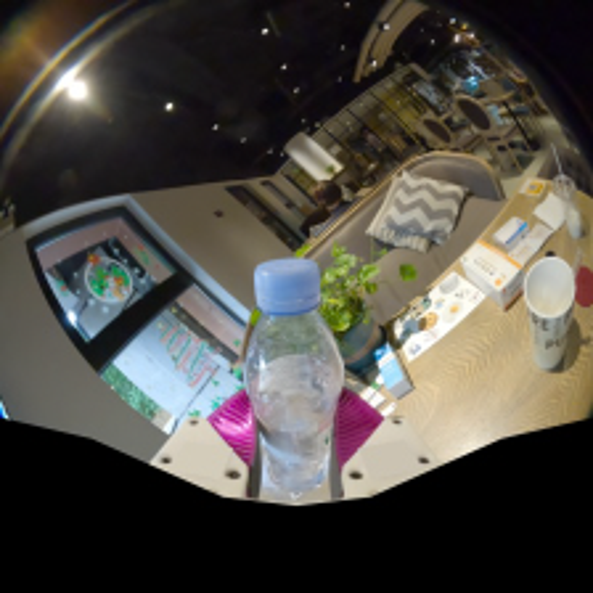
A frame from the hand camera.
> From where this photo was taken, how far away is the spot at (173, 186)? Answer in a sentence.
The camera's distance to the spot at (173, 186) comes out to 7.4 feet.
> Could you estimate how far the spot at (221, 173) is from the camera? Answer in a sentence.
The spot at (221, 173) sits 10.8 feet from the camera.
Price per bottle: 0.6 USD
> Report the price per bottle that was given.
The price given is 0.6 USD per bottle.
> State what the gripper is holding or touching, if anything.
The gripper is holding a clear plastic bottle with a blue cap.
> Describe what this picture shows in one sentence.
A wide-angle view of a dimly lit café-like interior shows a clear plastic bottle with a blue cap in front of a wooden table, a leafy plant, a bench with a zigzag-patterned cushion and a screen on the left.
> Distance of the spot at (369, 128) from the lens? Answer in a sentence.
In this image, the depth of the spot at (369, 128) is roughly 15.4 feet.
> Nearer to camera: the spot at (427, 356), or the point seen at (416, 205)? Answer in a sentence.
Weighing the spot at (427, 356) against the point seen at (416, 205) for camera distance, the nearer is the spot at (427, 356).
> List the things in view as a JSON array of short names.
["clear plastic bottle", "potted plant", "paper cup", "wooden table", "zigzag-patterned cushion", "bench seat", "small boxes", "printed sheet", "screen", "ceiling lights", "chairs"]
